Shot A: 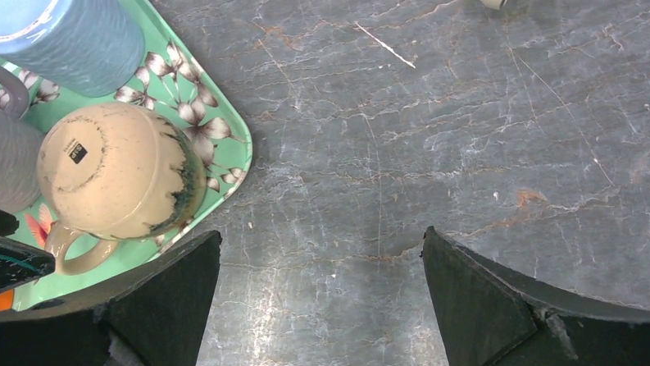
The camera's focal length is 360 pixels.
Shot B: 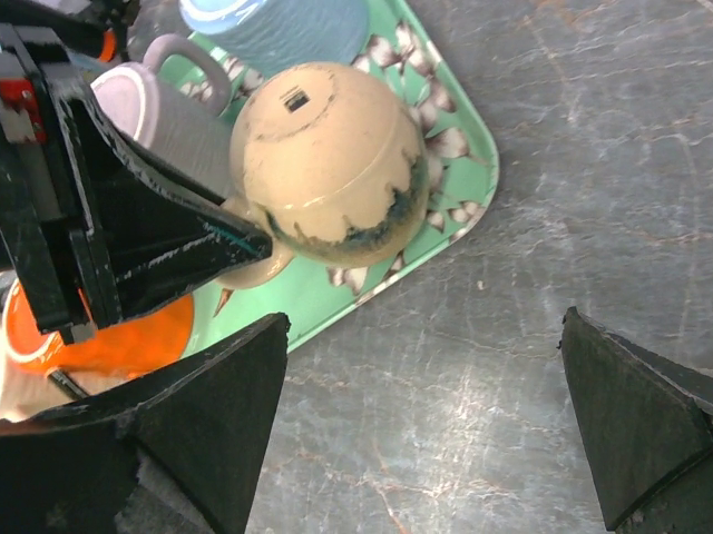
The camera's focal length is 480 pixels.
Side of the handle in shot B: left.
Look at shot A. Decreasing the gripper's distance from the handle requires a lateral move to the left.
